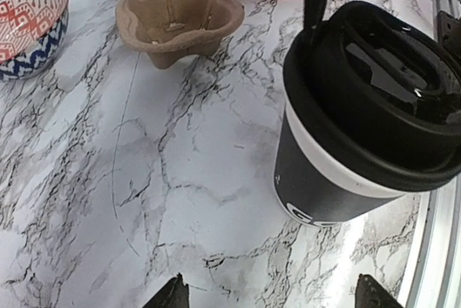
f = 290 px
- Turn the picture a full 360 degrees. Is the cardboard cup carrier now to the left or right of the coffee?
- Left
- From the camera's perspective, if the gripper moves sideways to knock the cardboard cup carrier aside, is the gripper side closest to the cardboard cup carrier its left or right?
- Left
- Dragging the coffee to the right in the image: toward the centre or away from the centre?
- Away from the centre
